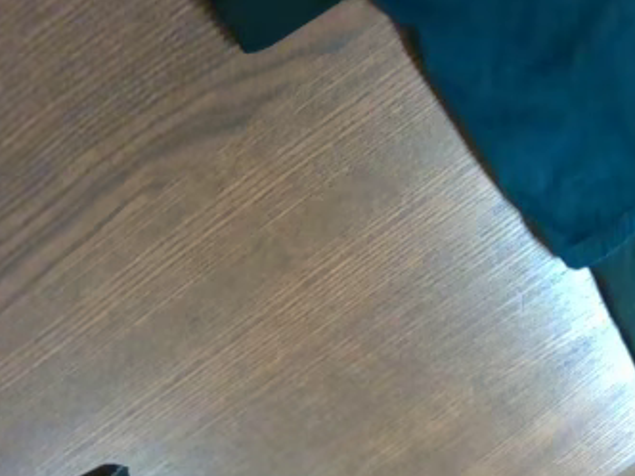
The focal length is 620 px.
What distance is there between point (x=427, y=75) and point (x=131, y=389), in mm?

Close to 197 millimeters.

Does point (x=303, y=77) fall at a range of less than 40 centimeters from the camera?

yep

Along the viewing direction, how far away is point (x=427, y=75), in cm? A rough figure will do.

27 centimeters.

